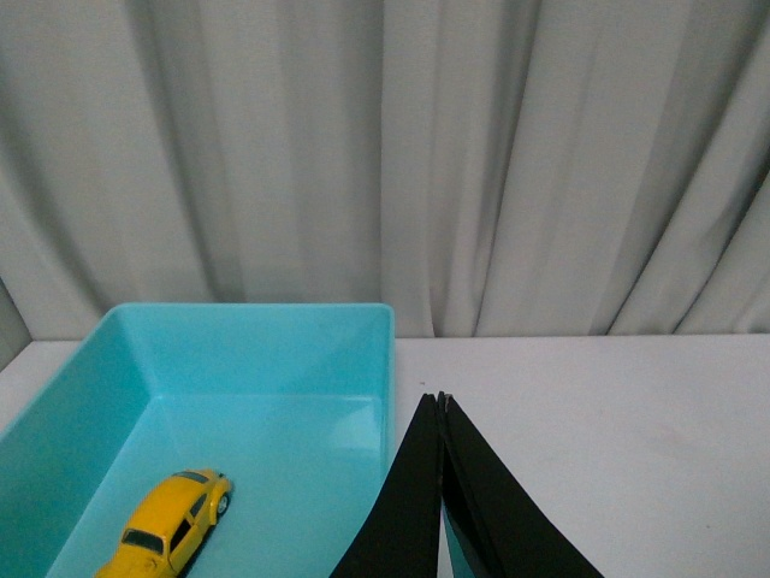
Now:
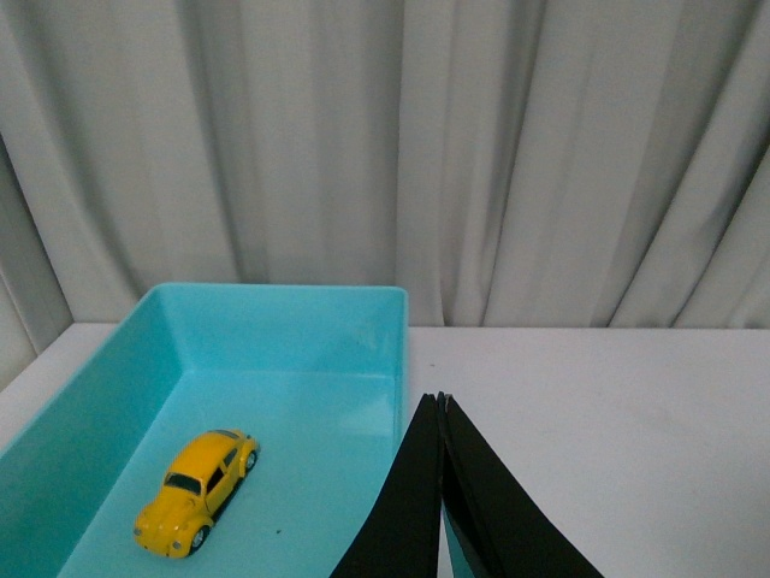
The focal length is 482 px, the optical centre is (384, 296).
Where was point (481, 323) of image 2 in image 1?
[474, 333]
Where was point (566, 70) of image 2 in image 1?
[566, 62]
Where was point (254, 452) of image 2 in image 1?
[227, 494]
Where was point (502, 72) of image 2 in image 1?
[495, 64]
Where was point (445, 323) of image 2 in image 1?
[435, 334]
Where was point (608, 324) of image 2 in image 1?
[607, 332]
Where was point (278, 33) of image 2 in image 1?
[242, 21]
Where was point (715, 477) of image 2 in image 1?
[728, 506]
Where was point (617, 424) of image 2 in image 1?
[622, 446]
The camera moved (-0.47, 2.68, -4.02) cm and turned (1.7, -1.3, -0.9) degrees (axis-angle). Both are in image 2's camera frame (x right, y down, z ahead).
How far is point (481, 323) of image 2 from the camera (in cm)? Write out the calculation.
Same point in image 1: (474, 333)
Lens distortion: small
Corrected for the turn = (474, 333) rotated by (-1.7, 1.3, 0.9) degrees = (485, 349)
Shift in y = 349 − 323 = 26 px
Pixels from centre = 349 − 296 = 53 px
Depth = (focal length × move down − pixels from centre × move ahead) / shift = (482 × 2.68 − 53 × (-4.02)) / 26 = (1291.76 − (-213.06)) / 26 = 1504.82 / 26 = 57.9 cm
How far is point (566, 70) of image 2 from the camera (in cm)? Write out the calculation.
Same point in image 1: (566, 62)
Lens distortion: small
Corrected for the turn = (566, 62) rotated by (-1.7, 1.3, 0.9) degrees = (580, 80)
Shift in x = 580 − 566 = 14 px
Pixels from centre = 580 − 384 = 196 px
Depth = (focal length × move right − pixels from centre × move ahead) / shift = (482 × (-0.47) − 196 × (-4.02)) / 14 = (-226.54 − (-787.92)) / 14 = 561.38 / 14 = 40.1 cm
